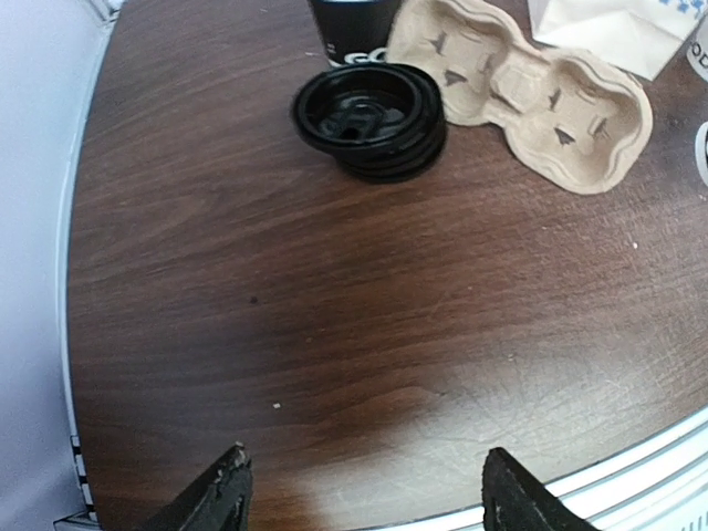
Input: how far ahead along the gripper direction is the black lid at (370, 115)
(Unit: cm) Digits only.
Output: 19.9
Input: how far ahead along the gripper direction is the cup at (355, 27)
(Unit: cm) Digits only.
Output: 23.8
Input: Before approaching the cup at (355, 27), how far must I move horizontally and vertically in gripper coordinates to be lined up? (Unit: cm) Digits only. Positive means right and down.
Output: -1.0, -16.2
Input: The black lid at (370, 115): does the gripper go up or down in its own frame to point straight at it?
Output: up
